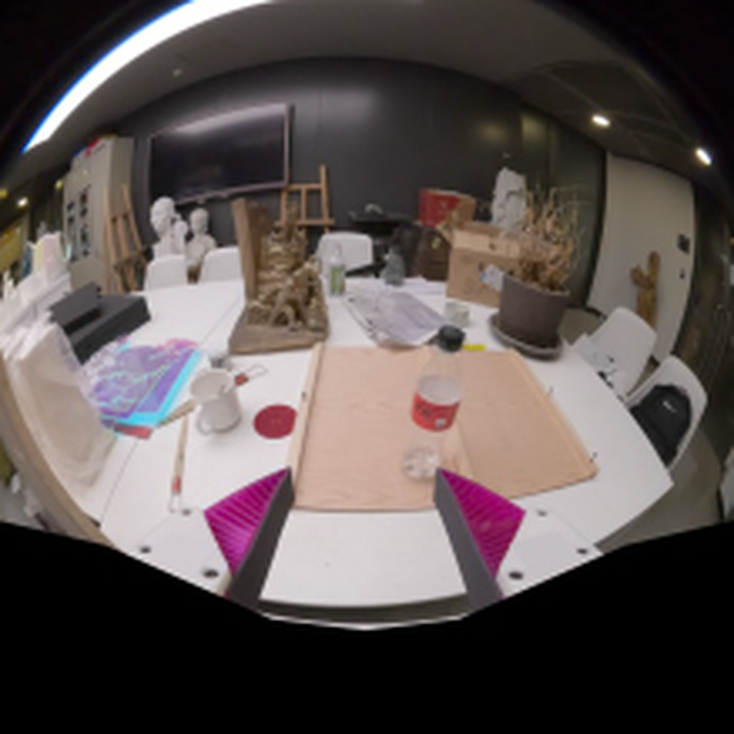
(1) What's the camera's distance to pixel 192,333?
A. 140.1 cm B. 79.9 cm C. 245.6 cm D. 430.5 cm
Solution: B
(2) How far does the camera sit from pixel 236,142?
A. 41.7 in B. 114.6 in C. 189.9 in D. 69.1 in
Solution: D
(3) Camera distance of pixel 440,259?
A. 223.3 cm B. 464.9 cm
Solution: A
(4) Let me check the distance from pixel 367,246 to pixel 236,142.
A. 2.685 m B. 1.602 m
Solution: B
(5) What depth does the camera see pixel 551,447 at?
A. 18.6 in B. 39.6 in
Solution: A
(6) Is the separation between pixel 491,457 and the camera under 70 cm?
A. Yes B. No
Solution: A
